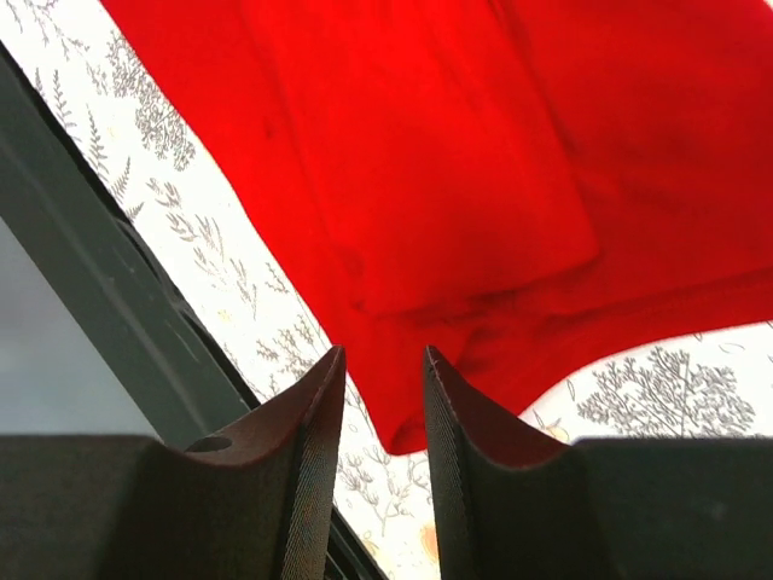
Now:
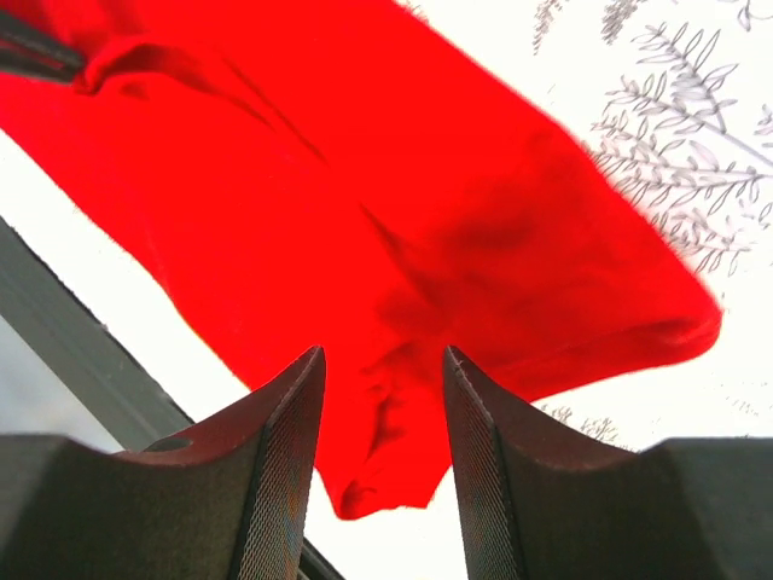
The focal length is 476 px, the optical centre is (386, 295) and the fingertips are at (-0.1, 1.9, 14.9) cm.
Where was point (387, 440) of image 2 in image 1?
[466, 373]
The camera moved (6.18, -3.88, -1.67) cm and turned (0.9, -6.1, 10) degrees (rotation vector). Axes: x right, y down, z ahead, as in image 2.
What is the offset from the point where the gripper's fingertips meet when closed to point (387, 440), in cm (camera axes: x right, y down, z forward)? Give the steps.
In image 1: (466, 373)
Lens distortion: small
With the camera's turn undone = (466, 373) rotated by (-0.9, 6.1, -10) degrees = (533, 363)
Disparity in x = 533 − 387 = 146 px
Pixels from centre = 533 − 386 = 147 px
Depth = (focal length × move right − pixels from centre × move ahead) / disparity = (476 × 6.18 − 147 × (-1.67)) / 146 = (2941.68 − (-245.49)) / 146 = 3187.17 / 146 = 21.8 cm
Right of the camera = (x − centre x) × depth / focal length = (387 − 386) × 21.8 / 476 = 0.0 cm
Down from the camera = (y − centre y) × depth / focal length = (440 − 295) × 21.8 / 476 = 6.6 cm
From the fingertips = (right, down, depth) − fingertips = (0.0, 6.6, 21.8) − (-0.1, 1.9, 14.9) = (0.1, 4.7, 6.9) cm
Between the fingers? no
